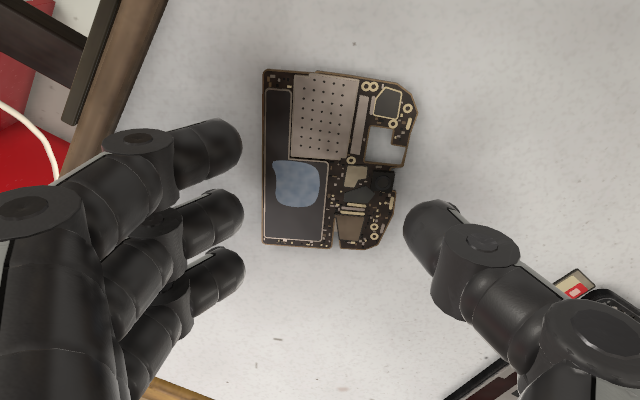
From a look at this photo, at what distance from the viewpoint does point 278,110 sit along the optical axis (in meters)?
0.144

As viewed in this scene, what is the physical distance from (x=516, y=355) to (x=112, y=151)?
10.0 cm

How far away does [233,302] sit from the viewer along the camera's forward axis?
0.193 m

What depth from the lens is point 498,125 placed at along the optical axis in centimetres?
14.8

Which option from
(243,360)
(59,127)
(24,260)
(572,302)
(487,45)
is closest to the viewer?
(24,260)

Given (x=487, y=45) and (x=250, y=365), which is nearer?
(x=487, y=45)

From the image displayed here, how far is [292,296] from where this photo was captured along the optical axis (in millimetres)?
191

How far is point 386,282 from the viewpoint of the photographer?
18.5 cm

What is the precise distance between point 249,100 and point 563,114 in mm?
108

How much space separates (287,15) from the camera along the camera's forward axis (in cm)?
13.2

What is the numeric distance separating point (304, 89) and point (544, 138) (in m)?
0.087

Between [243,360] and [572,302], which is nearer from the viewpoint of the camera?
[572,302]

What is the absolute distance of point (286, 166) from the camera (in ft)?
0.507

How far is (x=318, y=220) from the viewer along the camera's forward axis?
16.6 cm

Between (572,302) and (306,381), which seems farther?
(306,381)

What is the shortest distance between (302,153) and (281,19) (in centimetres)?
4.5

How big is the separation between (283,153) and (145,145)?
6.0cm

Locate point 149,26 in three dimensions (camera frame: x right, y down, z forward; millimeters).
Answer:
(-53, -54, 133)

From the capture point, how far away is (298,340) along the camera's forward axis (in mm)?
205

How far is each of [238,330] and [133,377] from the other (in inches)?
4.02

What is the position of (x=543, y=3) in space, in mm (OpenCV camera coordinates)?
(68, -60, 128)

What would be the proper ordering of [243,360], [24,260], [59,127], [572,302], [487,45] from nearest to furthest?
[24,260] → [572,302] → [487,45] → [243,360] → [59,127]

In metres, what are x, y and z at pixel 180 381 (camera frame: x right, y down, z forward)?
(-0.073, 0.095, 0.223)
